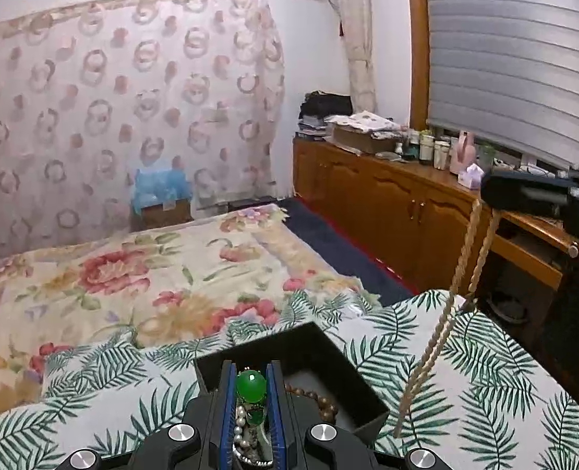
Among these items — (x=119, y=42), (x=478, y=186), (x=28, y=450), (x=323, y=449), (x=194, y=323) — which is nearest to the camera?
(x=323, y=449)

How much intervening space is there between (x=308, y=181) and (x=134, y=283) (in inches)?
61.81

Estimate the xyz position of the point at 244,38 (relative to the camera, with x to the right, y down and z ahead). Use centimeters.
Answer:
(-24.8, -132.1, 182.8)

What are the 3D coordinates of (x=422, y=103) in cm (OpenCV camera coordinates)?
(84.8, -85.6, 179.5)

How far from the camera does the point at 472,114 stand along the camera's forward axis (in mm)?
1553

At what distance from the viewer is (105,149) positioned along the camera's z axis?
167.0 centimetres

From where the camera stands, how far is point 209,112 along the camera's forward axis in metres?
1.92

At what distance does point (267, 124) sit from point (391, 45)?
3.421 feet

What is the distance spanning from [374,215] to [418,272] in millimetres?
407

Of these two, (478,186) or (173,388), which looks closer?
(173,388)

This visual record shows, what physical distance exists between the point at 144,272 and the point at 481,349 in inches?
39.32

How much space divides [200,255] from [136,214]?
0.97 m

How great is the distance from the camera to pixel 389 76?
1.91m

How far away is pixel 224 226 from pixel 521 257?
1.24 metres

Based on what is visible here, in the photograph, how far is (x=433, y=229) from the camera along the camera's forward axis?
1425 millimetres

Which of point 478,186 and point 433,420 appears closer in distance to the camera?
point 433,420

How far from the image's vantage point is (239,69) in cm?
189.3

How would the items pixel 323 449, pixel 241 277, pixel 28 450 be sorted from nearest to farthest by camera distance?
1. pixel 323 449
2. pixel 28 450
3. pixel 241 277

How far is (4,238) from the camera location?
1.43 metres

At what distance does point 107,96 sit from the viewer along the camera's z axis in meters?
1.56

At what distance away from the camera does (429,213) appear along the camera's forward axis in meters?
1.44

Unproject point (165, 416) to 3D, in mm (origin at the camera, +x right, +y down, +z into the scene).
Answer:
(-118, 172, 256)

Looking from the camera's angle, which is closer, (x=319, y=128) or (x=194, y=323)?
(x=194, y=323)
